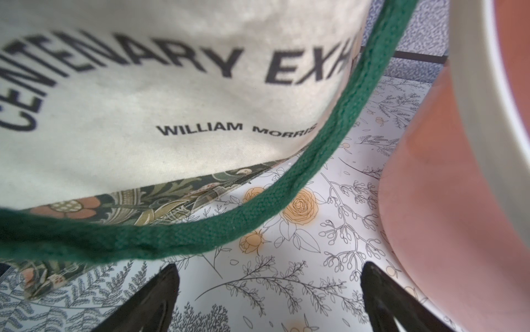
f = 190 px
Input: Looking down the gripper's axis, how far ahead of the tips is the tote bag at pixel 172,101 in centimetres? Answer in a sentence.
Output: Looking down the gripper's axis, the fingertips are behind the tote bag at pixel 172,101 by 1.0 cm.
Input: The tote bag at pixel 172,101 is the target. How far do I shift sideways and vertically to align in centimetres? Answer in a sentence.
Output: The horizontal and vertical correction to target the tote bag at pixel 172,101 is 3.6 cm left and 7.7 cm up.
